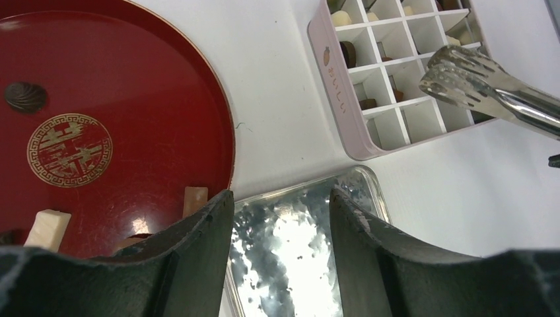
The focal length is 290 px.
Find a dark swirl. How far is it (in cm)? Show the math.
Location: (24, 94)
Edge pixels: (22, 112), (27, 82)
Span in pixels = √((27 - 22)² + (112 - 82)²) = 30 px
Real span ≈ 2.7 cm
Distance from the camera = focal length × real span / span in pixels = 290 × 2.7 / 30 = 26.1 cm
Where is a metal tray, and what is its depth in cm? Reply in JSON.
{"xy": [280, 275], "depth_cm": 29.3}
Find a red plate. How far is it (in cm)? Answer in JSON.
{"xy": [125, 140], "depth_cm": 27.7}
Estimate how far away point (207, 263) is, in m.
0.096
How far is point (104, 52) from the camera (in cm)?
28.3
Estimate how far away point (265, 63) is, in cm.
32.3
